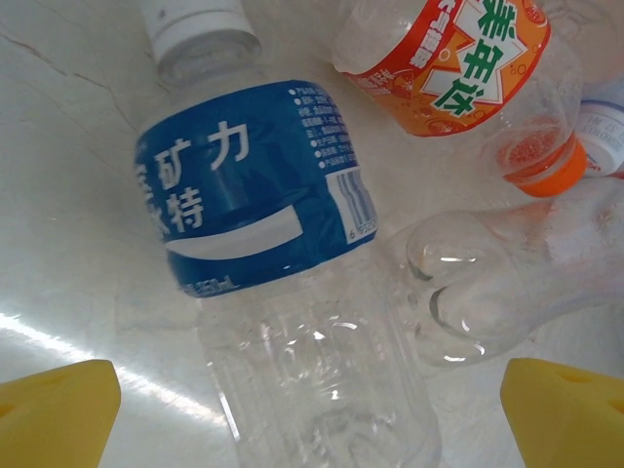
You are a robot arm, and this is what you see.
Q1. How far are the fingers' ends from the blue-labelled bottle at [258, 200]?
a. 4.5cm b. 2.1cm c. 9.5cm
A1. a.

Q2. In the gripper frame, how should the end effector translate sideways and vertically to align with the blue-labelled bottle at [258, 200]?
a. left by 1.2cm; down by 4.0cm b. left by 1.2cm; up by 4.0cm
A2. b.

